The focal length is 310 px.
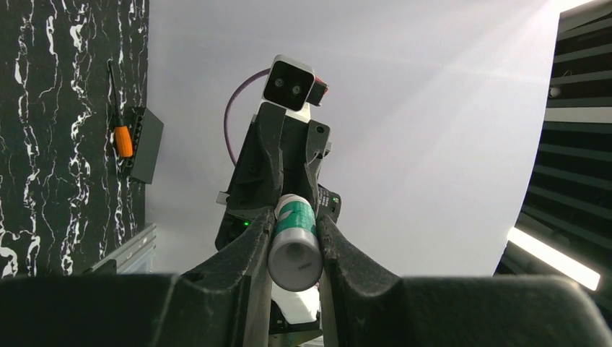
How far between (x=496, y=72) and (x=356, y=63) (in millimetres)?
328

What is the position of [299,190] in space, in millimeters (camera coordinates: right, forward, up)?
(-1, 233, -10)

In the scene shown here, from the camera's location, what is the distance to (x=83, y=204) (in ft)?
1.827

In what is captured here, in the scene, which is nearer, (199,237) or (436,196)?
(436,196)

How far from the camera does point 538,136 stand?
0.740m

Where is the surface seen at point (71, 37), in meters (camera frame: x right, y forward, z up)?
(-0.360, 0.485, 0.219)

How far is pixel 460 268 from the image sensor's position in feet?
2.715

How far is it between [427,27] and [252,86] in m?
0.437

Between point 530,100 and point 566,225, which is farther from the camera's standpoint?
point 566,225

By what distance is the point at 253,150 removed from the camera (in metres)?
0.262

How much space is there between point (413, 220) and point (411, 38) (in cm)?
44.1

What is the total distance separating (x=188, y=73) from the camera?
2.521ft

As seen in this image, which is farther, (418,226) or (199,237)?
(199,237)

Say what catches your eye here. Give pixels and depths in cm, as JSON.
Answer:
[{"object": "glue stick", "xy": [294, 253], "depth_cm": 10.8}]

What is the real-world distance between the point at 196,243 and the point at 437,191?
65.3cm

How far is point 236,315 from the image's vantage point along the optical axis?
61 mm

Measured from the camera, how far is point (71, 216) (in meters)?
0.526

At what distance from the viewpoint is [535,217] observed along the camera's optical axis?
7.501 feet
